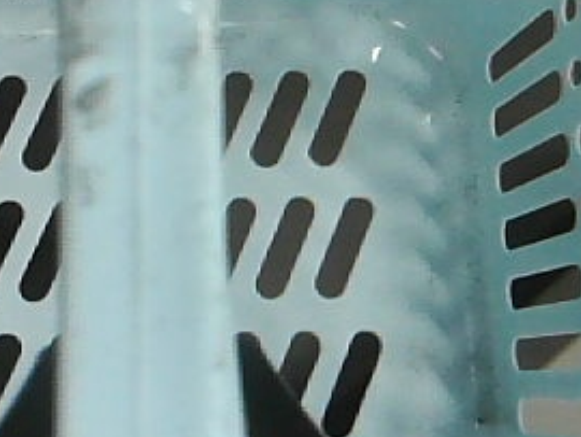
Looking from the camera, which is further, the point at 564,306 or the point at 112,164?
the point at 564,306

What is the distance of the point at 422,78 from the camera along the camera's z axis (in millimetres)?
344

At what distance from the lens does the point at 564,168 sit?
291 millimetres

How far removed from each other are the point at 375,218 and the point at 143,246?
255 millimetres

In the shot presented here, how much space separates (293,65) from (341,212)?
50 millimetres

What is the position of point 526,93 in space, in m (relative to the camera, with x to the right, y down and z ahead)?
(0.066, -0.036, 0.310)

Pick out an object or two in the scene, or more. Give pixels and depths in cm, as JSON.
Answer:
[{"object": "handle", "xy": [130, 106], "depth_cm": 8.7}]

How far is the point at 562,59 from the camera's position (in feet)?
0.95

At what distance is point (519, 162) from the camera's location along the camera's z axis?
0.32 m

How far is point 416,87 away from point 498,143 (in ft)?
0.11

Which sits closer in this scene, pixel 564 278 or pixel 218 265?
pixel 218 265

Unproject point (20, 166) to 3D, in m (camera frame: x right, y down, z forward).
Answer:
(-0.086, -0.016, 0.331)

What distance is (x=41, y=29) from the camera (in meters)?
0.33

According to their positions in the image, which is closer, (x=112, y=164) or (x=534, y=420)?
(x=112, y=164)

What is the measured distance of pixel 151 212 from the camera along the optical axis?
0.279ft

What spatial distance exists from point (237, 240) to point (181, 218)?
0.25m

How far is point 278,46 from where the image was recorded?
0.34 metres

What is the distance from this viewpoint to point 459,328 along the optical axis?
1.094ft
